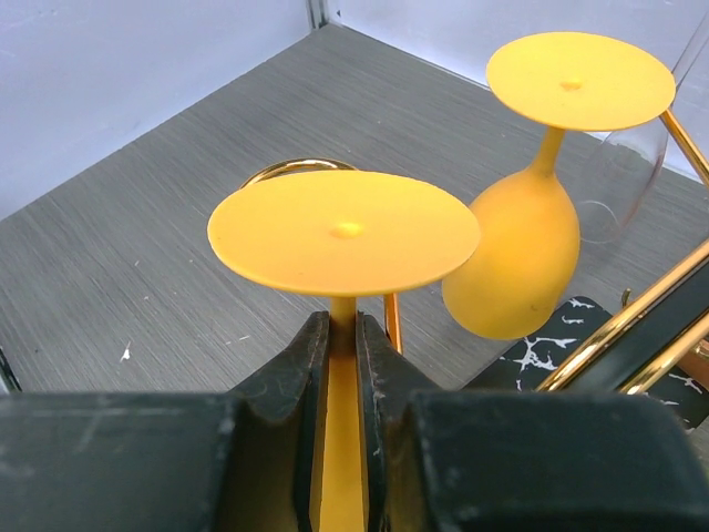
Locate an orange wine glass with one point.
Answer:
(346, 232)

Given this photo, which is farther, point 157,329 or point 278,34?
point 278,34

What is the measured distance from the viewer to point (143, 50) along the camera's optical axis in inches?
25.94

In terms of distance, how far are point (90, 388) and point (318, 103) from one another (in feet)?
1.610

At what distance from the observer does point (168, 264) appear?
0.522 m

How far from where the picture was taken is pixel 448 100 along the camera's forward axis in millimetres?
640

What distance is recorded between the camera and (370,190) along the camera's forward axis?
0.454 feet

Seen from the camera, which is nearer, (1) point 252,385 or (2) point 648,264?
(1) point 252,385

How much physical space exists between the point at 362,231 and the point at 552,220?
170 millimetres

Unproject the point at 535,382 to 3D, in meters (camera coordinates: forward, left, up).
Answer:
(0.378, -0.163, -0.098)

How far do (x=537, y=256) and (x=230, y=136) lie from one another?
52.3cm

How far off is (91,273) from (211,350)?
0.668 feet

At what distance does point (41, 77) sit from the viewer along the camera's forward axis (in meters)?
0.590

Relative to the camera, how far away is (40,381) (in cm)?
45.1

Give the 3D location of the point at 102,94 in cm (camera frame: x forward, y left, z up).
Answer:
(65.4, 37.4, 26.7)

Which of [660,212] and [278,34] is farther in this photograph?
[278,34]

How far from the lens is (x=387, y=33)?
749mm

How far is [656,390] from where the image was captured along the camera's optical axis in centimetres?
36.9

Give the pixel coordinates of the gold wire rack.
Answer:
[604,338]
